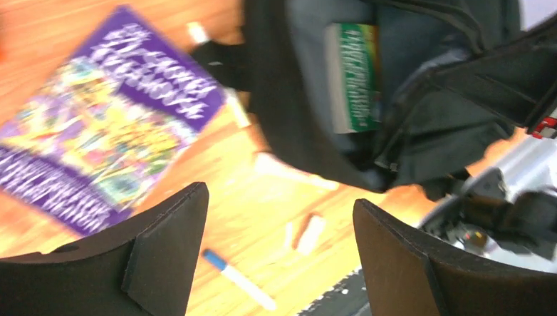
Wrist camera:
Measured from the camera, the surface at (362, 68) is 37 cm away.
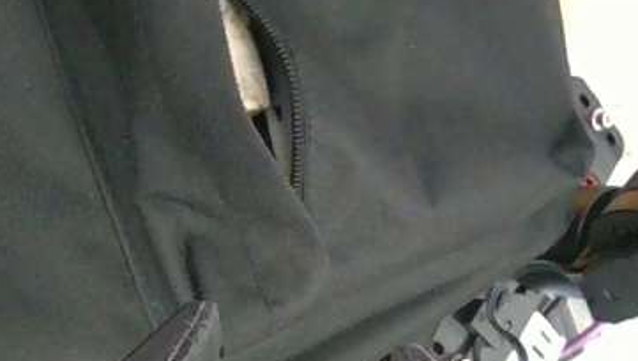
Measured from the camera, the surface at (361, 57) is 25 cm away.
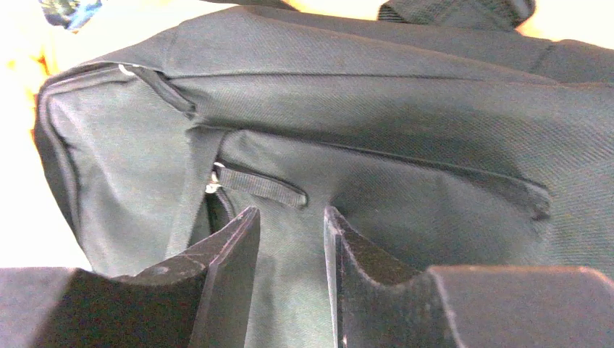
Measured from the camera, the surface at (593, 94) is 9 cm away.
